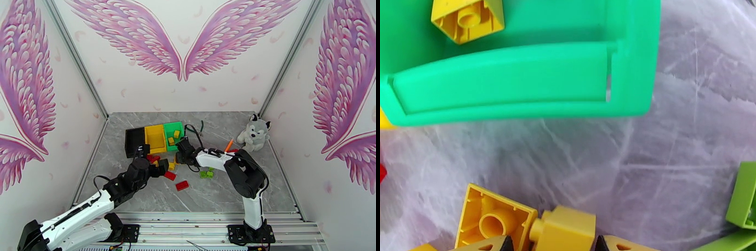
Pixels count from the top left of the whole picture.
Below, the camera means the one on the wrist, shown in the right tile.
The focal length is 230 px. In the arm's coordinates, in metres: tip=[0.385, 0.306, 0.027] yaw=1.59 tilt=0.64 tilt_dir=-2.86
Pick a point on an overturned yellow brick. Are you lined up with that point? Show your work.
Overturned yellow brick: at (492, 223)
Going straight down, the gripper lands at: (557, 245)
Error right in the image ≈ -0.030 m
Error up in the image ≈ 0.009 m
Image right, in the arm's axes = (cos(yaw), sin(yaw)) = (cos(1.59), sin(1.59)) = (-0.019, 1.000)
Image up, in the arm's axes = (-sin(yaw), cos(yaw)) = (-1.000, -0.019)
Move = error right × image right + error up × image up = -0.030 × (-0.019, 1.000) + 0.009 × (-1.000, -0.019) = (-0.008, -0.030) m
Target = tip + move = (0.385, 0.306) + (-0.008, -0.030) = (0.377, 0.276) m
Distance to move = √((-0.008)² + (-0.030)²) = 0.031 m
Lined up (within 0.02 m)? 0.031 ≥ 0.02, so no
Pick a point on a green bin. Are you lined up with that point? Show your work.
Green bin: at (508, 86)
Going straight down, the gripper lands at: (557, 245)
Error right in the image ≈ -0.013 m
Error up in the image ≈ 0.063 m
Image right, in the arm's axes = (cos(yaw), sin(yaw)) = (cos(1.59), sin(1.59)) = (-0.019, 1.000)
Image up, in the arm's axes = (-sin(yaw), cos(yaw)) = (-1.000, -0.019)
Move = error right × image right + error up × image up = -0.013 × (-0.019, 1.000) + 0.063 × (-1.000, -0.019) = (-0.063, -0.014) m
Target = tip + move = (0.385, 0.306) + (-0.063, -0.014) = (0.322, 0.292) m
Distance to move = √((-0.063)² + (-0.014)²) = 0.065 m
Lined up (within 0.02 m)? 0.065 ≥ 0.02, so no
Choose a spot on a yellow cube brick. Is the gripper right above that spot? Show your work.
Yellow cube brick: at (466, 0)
Going straight down, the gripper lands at: (557, 245)
Error right in the image ≈ -0.039 m
Error up in the image ≈ 0.112 m
Image right, in the arm's axes = (cos(yaw), sin(yaw)) = (cos(1.59), sin(1.59)) = (-0.019, 1.000)
Image up, in the arm's axes = (-sin(yaw), cos(yaw)) = (-1.000, -0.019)
Move = error right × image right + error up × image up = -0.039 × (-0.019, 1.000) + 0.112 × (-1.000, -0.019) = (-0.111, -0.041) m
Target = tip + move = (0.385, 0.306) + (-0.111, -0.041) = (0.274, 0.265) m
Distance to move = √((-0.111)² + (-0.041)²) = 0.118 m
Lined up (within 0.02 m)? 0.118 ≥ 0.02, so no
